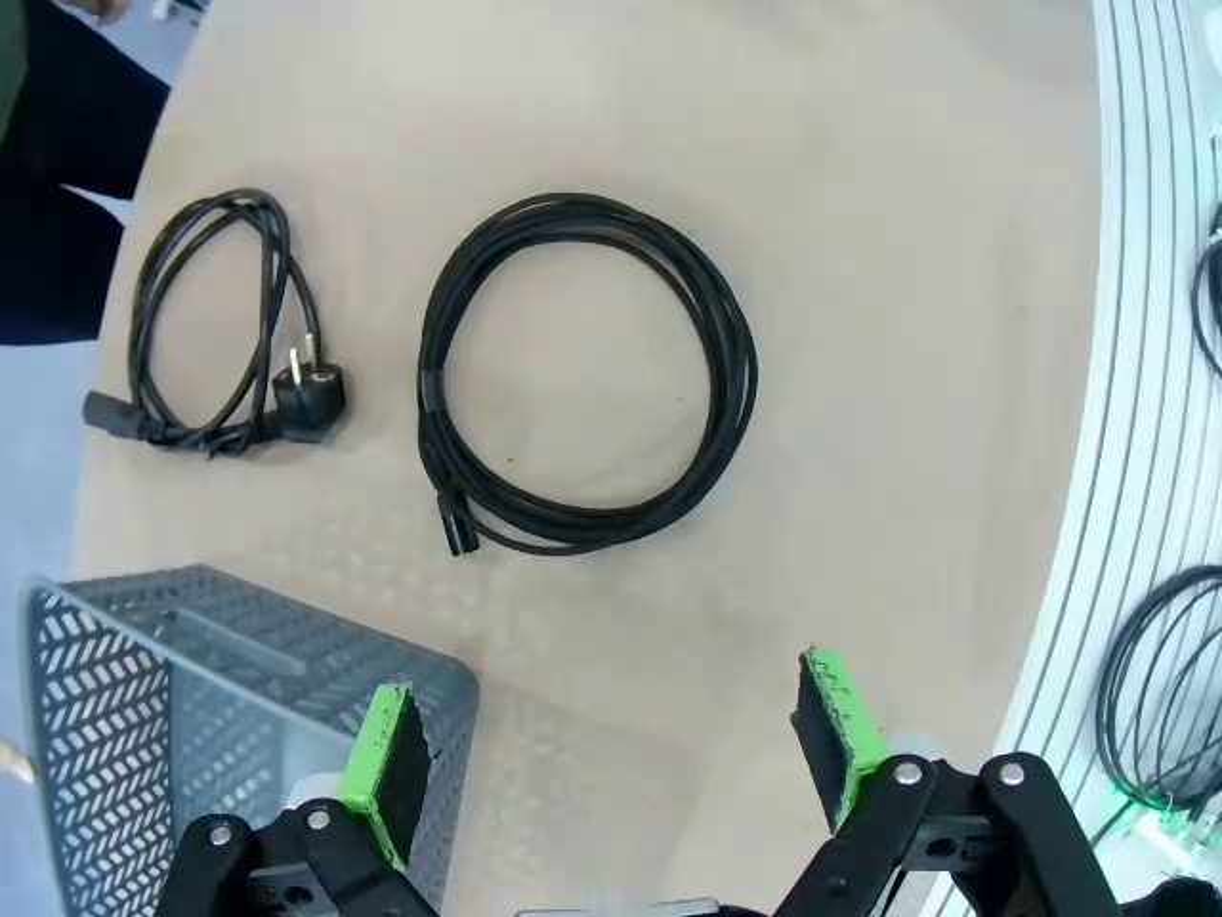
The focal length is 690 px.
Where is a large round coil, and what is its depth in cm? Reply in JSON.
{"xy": [583, 373], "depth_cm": 33.1}
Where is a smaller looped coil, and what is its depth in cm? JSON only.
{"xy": [212, 325], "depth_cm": 34.7}
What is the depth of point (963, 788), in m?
0.09
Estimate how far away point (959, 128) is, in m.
0.31
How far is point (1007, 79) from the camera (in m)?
0.30
